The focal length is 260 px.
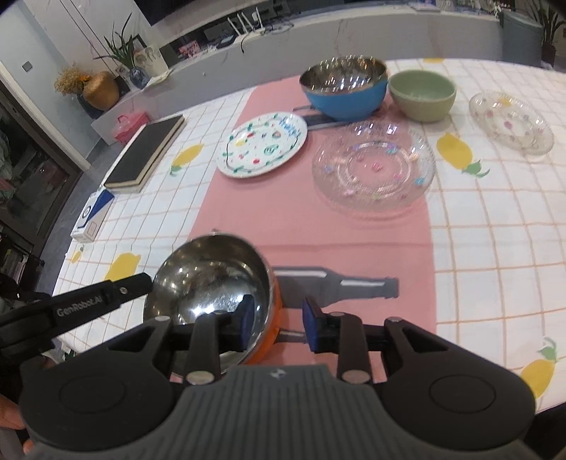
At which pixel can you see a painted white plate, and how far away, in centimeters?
[264, 143], 37.4 centimeters

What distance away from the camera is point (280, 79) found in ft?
4.395

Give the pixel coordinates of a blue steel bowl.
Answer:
[345, 88]

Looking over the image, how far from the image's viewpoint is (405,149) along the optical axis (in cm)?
28.7

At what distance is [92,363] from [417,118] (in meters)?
0.385

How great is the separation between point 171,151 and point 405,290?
0.487 m

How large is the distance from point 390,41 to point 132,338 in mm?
1552

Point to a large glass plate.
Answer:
[373,166]

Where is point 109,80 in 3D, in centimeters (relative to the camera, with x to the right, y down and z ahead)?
(-135.8, -126.7, 150.7)

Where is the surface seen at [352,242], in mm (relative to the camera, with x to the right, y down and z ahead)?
(72, 4, 253)

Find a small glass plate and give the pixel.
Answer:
(511, 122)

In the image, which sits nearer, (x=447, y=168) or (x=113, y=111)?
(x=447, y=168)

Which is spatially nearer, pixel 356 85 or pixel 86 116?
pixel 356 85

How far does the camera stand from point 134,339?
7.3 cm

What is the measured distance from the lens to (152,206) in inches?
16.19

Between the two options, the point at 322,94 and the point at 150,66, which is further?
the point at 150,66

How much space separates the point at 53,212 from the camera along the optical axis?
1723mm

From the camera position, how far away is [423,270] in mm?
212

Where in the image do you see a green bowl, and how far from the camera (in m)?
[423, 94], 0.301 m

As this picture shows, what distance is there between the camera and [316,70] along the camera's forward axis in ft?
1.110

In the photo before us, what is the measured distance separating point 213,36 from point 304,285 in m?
1.788

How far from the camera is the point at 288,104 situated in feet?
1.398
